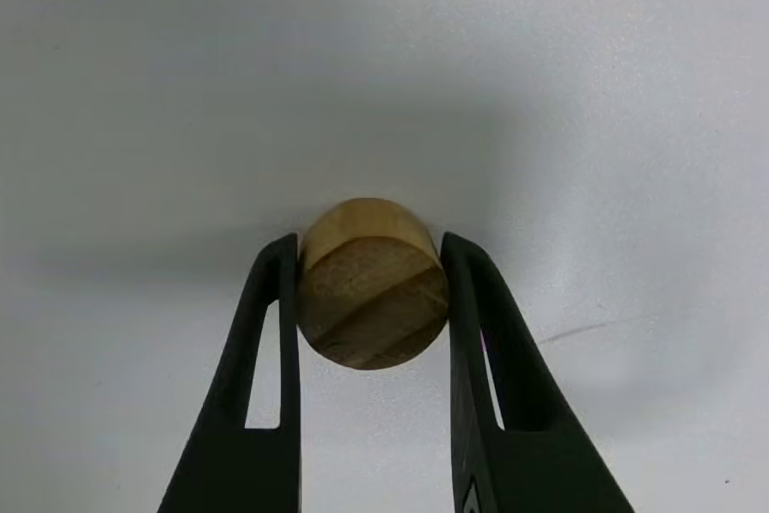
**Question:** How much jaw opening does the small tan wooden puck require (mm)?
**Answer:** 29

